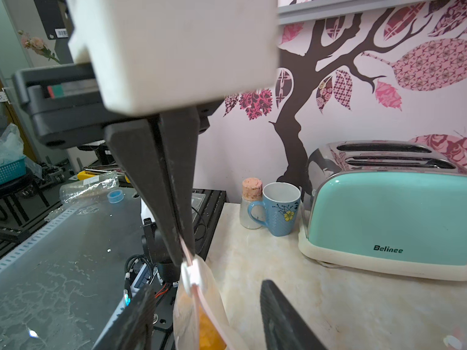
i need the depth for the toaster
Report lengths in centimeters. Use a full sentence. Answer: The distance from the camera to the toaster comes out to 34.2 cm.
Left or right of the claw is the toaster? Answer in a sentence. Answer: Relative to the end effector, the toaster falls on the right.
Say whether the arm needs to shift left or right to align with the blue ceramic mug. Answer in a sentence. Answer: Relative to my fingers, the blue ceramic mug is on my right.
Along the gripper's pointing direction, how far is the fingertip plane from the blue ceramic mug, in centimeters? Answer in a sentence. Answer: Counting only the direction the gripper points, the blue ceramic mug is ahead of the jaw tips by 31.3 cm.
